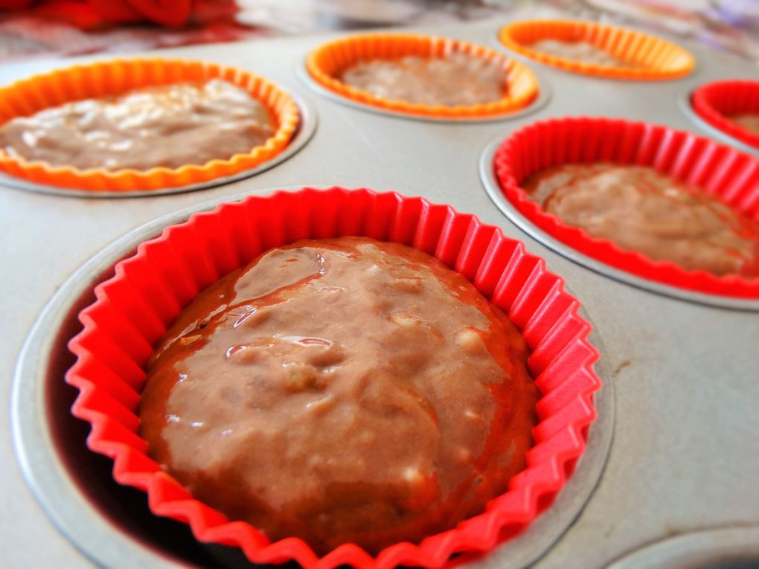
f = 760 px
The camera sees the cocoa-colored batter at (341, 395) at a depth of 11.0 centimetres.
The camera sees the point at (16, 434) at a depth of 10.5 centimetres.
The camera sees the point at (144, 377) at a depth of 11.7 centimetres.
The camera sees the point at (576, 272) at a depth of 13.4 centimetres.
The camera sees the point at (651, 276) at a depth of 13.5 centimetres.
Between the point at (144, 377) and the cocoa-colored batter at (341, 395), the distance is 3.2 centimetres.
